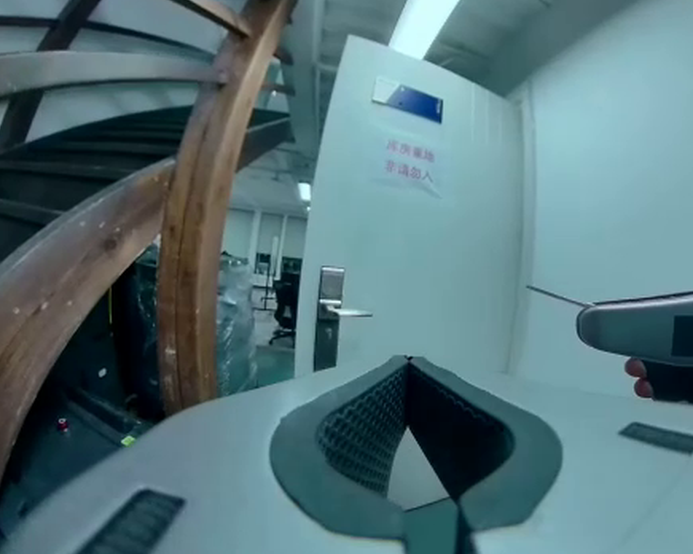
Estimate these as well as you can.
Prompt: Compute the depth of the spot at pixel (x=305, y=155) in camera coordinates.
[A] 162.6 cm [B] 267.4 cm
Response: B

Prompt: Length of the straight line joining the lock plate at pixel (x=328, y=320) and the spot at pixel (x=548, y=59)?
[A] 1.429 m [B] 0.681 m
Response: A

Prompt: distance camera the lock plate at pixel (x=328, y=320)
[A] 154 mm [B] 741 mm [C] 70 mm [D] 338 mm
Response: B

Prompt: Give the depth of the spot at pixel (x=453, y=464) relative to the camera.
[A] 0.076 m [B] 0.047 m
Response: A

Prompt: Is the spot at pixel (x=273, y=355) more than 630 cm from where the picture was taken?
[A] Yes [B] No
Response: B

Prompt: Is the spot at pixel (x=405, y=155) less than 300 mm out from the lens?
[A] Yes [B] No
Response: B

